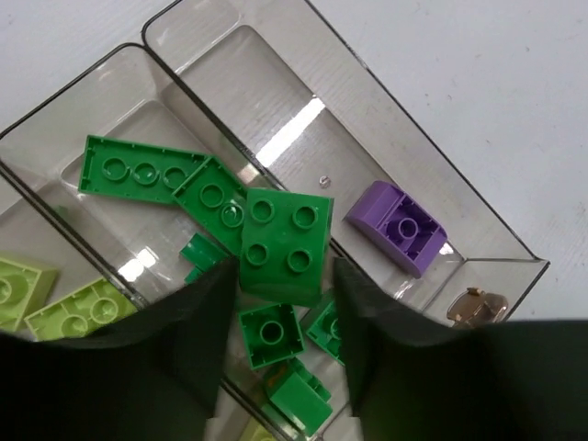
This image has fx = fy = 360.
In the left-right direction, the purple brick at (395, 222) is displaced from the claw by 3 inches to the right.
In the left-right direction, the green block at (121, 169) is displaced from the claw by 4 inches to the left.
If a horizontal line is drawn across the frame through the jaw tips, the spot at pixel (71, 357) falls below it.
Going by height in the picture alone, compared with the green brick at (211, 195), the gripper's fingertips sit lower.
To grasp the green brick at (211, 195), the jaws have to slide left.
